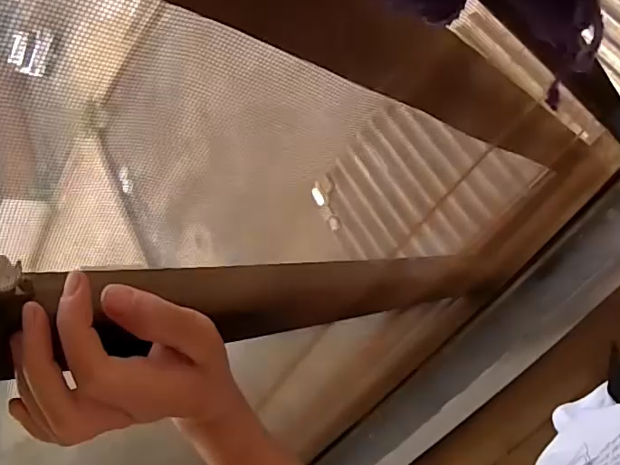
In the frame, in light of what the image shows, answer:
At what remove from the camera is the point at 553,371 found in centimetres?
135.0

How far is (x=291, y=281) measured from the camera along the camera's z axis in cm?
38.9

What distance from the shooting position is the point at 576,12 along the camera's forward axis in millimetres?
129

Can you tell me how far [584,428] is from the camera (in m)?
0.41

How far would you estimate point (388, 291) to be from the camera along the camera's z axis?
45.1 centimetres

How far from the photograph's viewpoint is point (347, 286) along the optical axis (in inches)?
16.26
